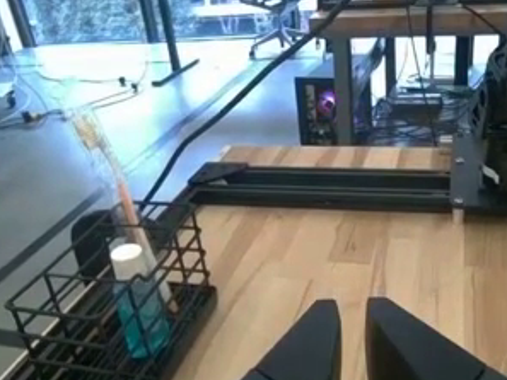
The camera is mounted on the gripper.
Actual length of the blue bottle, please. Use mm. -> 87 mm.
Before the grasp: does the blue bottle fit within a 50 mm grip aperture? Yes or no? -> Yes.
